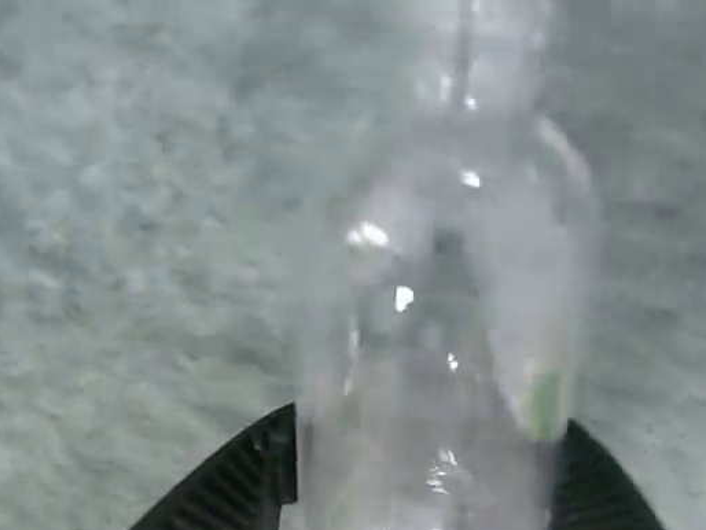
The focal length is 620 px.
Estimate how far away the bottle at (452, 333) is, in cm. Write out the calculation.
Actual size ≈ 5.3 cm
Edge pixels: (303, 313), (578, 351)
Size in pixels = √((578 - 303)² + (351 - 313)²) = 278 px
Depth = focal length · actual size / size in pixels = 620 · 5.3 / 278 = 11.8 cm
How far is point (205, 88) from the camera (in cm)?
10.2
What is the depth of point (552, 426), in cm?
11.9
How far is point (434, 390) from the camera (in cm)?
11.6
